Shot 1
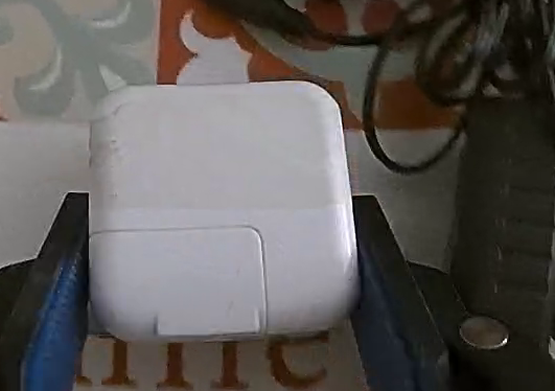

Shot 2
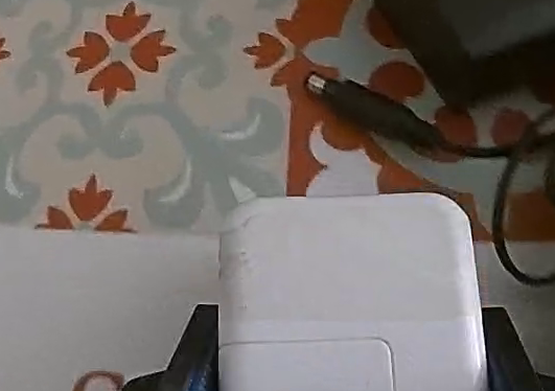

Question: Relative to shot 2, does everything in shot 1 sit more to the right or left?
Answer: left

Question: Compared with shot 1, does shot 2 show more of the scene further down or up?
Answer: up

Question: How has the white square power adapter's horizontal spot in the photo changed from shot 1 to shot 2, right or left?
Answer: right

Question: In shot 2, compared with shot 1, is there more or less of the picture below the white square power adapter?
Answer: less

